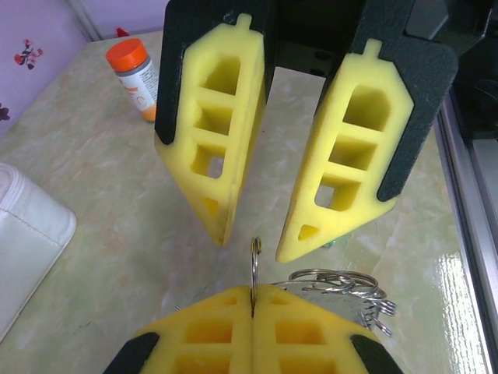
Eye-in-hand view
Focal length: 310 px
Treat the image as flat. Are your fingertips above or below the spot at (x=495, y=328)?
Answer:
above
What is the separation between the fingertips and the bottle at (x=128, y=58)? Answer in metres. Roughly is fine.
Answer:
0.39
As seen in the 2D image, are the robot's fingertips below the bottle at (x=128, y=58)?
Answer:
yes
